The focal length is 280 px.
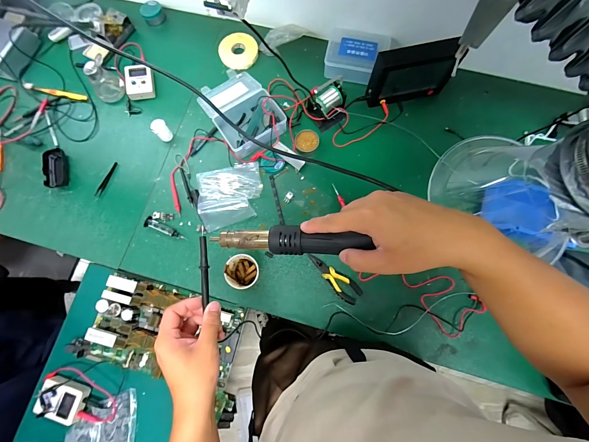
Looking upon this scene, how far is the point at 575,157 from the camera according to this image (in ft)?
0.89

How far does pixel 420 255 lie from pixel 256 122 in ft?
2.09

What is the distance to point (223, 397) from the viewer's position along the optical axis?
3.447 ft

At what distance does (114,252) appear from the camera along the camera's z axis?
0.71 m

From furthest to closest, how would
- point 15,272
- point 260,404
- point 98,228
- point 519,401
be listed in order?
1. point 15,272
2. point 519,401
3. point 98,228
4. point 260,404

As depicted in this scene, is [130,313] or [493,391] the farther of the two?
[493,391]

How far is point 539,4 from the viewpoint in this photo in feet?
0.65

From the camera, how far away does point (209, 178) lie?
2.451 ft

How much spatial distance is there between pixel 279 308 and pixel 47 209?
0.66 metres

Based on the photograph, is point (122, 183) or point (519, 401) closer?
point (122, 183)

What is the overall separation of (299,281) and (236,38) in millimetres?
720

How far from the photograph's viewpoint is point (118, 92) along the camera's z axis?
807 millimetres

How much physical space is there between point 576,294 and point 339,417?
0.26 meters

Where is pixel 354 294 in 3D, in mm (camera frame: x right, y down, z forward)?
(142, 176, 671)

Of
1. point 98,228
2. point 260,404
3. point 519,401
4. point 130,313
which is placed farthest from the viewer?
point 519,401

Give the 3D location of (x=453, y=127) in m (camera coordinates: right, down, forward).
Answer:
(0.431, -0.254, 0.762)

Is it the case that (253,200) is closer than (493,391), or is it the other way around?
(253,200)

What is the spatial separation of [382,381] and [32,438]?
79.5cm

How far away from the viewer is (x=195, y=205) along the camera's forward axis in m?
0.72

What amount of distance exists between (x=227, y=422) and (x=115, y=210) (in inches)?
41.24

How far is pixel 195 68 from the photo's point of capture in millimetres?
838

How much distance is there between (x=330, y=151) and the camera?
30.42 inches

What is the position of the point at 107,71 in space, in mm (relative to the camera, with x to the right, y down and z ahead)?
(-526, -421, 790)
